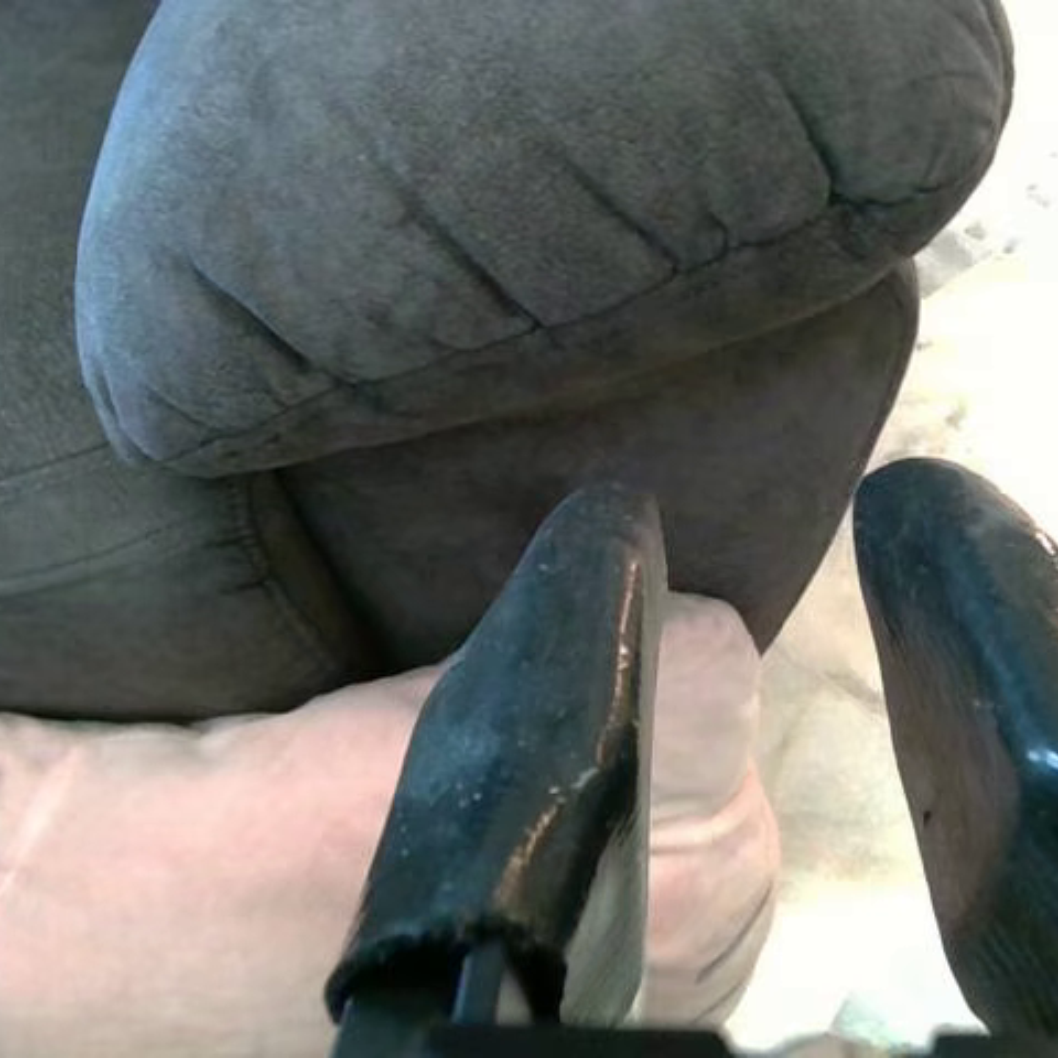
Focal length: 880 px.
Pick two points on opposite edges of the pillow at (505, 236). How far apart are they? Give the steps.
Real size ≈ 22.0 cm
Edge pixels: (82, 236), (931, 236)
Size in pixels = 931 − 82 = 849 px
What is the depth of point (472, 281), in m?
0.198
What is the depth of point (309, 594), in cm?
35.9
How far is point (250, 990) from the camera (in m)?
0.349
